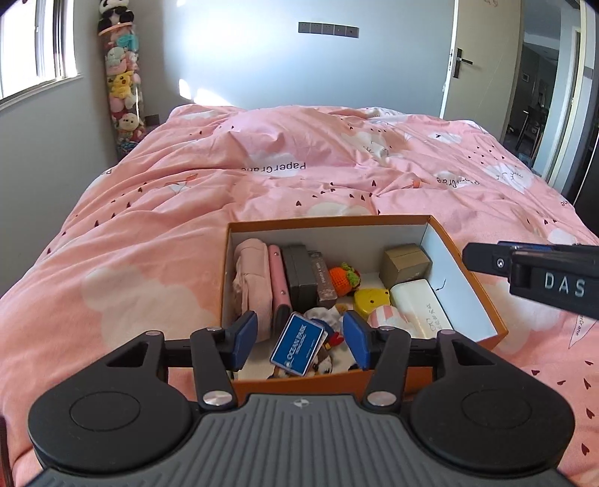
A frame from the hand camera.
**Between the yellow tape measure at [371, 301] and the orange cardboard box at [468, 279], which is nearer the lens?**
the orange cardboard box

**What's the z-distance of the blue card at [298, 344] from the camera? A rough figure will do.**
28 centimetres

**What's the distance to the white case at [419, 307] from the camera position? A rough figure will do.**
37 centimetres

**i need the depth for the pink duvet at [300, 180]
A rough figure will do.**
63 centimetres

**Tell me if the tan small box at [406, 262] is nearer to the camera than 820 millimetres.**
yes

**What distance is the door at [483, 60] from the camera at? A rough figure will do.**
152 centimetres

